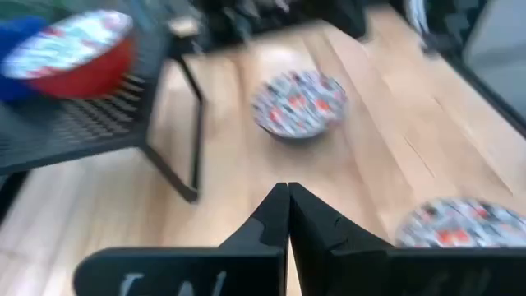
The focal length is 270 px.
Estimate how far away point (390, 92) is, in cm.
40.3
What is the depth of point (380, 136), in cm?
35.4
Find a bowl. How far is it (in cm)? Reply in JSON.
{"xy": [298, 105], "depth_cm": 39.7}
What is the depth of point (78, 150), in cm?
24.5
